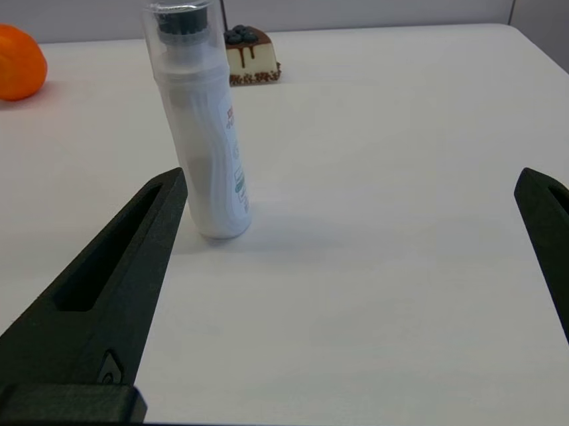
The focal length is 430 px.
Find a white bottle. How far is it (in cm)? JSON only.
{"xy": [203, 117], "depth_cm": 24.5}
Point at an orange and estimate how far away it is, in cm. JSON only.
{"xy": [3, 61], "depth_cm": 44.7}
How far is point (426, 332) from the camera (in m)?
0.246
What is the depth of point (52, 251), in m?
0.310
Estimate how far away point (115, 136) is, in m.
0.423
